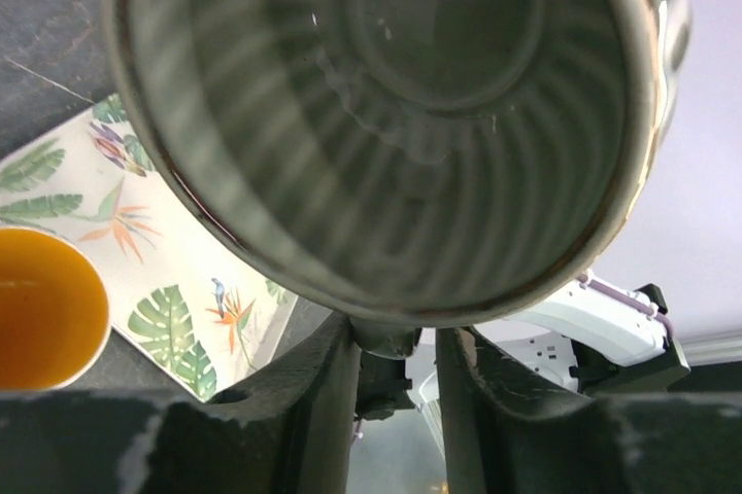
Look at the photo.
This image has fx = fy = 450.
Q1. In a 1x2 grid whose cells are indexed by decreasing x, which cell contains the mug at [32, 292], column 0 or column 1?
A1. Column 1.

Q2. Which direction, left or right, would the mug at [32, 292] travel in this view if relocated to the gripper's other side?
A2. Right.

